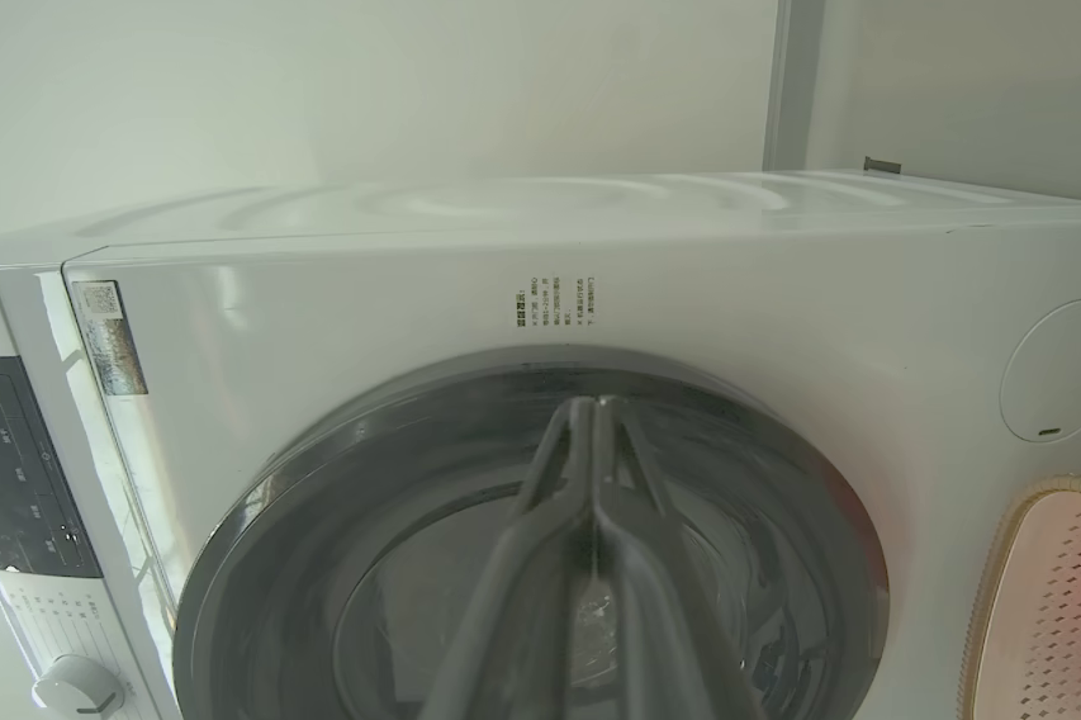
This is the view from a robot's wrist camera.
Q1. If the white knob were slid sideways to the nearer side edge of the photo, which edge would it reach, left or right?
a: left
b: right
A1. a: left

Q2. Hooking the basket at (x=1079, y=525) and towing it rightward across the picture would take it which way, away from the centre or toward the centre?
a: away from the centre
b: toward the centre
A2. a: away from the centre

